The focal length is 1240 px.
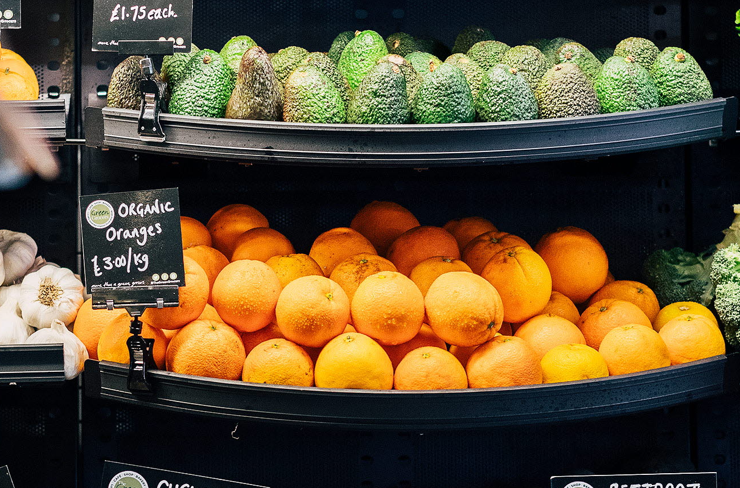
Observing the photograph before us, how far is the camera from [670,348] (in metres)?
2.21

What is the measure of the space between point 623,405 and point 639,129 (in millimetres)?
475

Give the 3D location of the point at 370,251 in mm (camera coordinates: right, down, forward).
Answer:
(1, 16, 2247)

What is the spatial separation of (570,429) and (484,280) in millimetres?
555

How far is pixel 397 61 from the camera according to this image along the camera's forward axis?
6.92 feet

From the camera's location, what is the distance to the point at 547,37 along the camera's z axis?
2609mm

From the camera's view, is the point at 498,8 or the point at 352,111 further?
the point at 498,8

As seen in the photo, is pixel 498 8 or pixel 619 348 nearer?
pixel 619 348

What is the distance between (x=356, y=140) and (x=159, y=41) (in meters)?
0.39

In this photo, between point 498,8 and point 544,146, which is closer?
point 544,146

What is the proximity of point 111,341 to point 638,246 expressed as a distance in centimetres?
111

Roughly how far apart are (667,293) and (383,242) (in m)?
0.57

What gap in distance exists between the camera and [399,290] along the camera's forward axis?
206 cm

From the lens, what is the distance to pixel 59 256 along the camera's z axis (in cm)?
247

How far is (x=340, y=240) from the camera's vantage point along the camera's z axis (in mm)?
2254

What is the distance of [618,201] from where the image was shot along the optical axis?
2589 millimetres

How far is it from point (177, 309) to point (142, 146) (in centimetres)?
29

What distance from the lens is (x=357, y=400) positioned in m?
2.02

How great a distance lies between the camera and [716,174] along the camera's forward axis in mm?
2581

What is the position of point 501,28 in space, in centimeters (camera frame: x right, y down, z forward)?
(27, -44, 262)

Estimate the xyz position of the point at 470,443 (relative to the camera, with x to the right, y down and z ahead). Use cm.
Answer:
(21, 41, 251)
